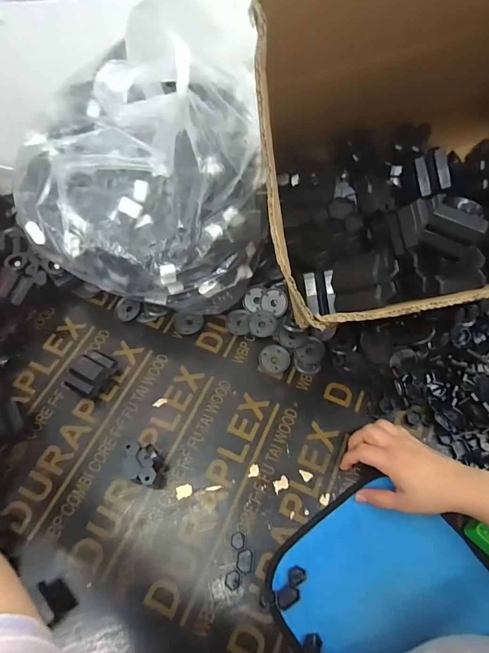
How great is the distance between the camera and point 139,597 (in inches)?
14.67

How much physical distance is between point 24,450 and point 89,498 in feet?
0.360

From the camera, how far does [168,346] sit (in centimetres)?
53.3

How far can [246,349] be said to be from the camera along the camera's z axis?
0.524m

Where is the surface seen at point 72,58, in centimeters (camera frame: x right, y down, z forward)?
(-25.1, -39.0, 58.6)

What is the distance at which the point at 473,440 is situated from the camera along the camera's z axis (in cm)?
45.2

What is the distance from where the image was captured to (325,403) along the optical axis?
48.2 cm

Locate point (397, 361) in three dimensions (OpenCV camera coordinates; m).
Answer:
(0.213, 0.051, 0.498)

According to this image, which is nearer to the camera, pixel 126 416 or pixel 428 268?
pixel 428 268

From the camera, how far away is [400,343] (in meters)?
0.501

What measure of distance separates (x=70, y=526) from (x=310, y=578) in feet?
0.909

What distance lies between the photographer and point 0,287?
516mm

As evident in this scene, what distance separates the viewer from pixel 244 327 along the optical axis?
541mm

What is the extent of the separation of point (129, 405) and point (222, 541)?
208 mm

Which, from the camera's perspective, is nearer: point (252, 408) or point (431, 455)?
point (431, 455)

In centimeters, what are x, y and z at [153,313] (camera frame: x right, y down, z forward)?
(-13.5, -1.6, 55.7)

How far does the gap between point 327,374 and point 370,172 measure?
0.271 meters

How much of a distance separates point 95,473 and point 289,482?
9.31 inches

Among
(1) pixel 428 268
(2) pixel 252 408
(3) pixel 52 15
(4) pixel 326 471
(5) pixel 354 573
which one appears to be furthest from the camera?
(3) pixel 52 15

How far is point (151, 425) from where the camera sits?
1.547 feet

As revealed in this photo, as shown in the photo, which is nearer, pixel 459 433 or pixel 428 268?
pixel 428 268

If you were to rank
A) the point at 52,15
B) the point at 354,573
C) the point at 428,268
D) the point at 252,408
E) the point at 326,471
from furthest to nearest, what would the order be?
the point at 52,15 > the point at 252,408 > the point at 326,471 > the point at 354,573 > the point at 428,268
